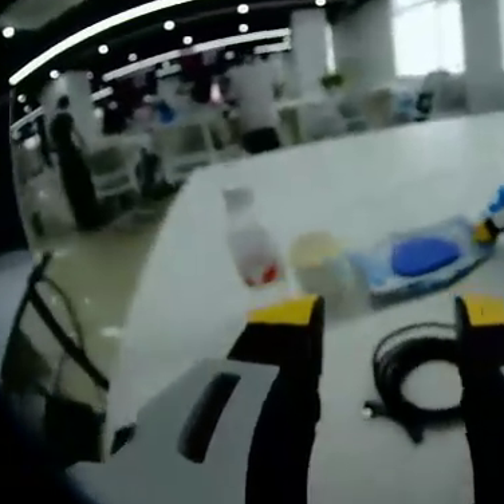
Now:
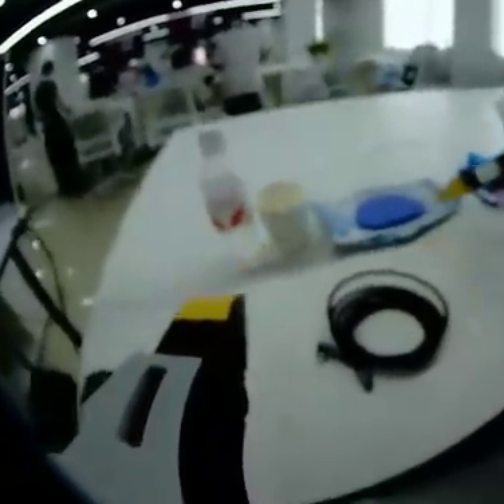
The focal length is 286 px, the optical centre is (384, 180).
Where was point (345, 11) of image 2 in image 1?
[355, 41]
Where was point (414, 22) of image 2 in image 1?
[425, 47]
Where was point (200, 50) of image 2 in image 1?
[215, 87]
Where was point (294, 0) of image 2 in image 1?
[303, 33]
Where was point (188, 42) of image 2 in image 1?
[202, 79]
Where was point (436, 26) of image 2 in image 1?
[446, 50]
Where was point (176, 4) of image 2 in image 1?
[187, 40]
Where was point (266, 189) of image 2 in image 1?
[298, 241]
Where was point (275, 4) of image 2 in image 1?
[285, 38]
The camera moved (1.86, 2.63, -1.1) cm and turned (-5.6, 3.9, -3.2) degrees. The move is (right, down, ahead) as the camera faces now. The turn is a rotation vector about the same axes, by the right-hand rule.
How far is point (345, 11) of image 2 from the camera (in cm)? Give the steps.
In image 1: (355, 41)
Lens distortion: too large to triangulate
Estimated depth: about 520.7 cm
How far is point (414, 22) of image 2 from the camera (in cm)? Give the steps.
In image 1: (425, 47)
Lens distortion: too large to triangulate
Estimated depth: about 371.7 cm
